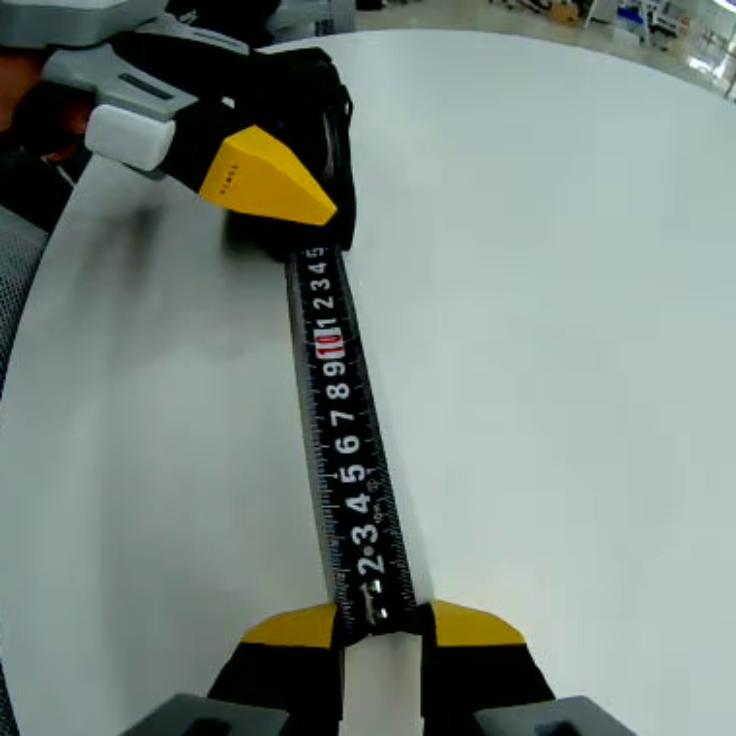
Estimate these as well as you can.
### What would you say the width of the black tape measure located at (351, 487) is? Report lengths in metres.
0.022m

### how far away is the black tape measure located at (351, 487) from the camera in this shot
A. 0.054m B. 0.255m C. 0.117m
C.

